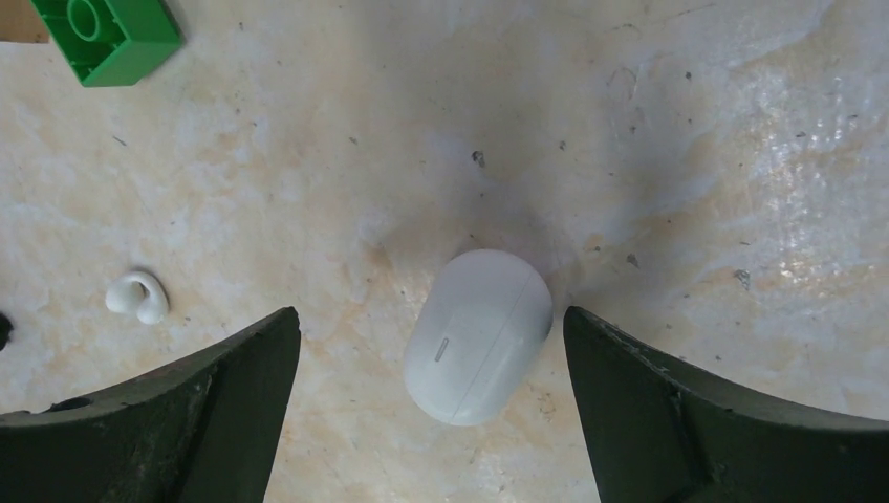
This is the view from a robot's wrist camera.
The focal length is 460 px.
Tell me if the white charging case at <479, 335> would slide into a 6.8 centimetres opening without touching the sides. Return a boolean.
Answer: True
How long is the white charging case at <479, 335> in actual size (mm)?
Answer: 61 millimetres
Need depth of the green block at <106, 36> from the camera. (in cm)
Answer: 14.7 centimetres
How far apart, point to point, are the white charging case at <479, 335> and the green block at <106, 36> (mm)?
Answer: 156 millimetres
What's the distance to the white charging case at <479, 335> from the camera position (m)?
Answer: 0.138 metres
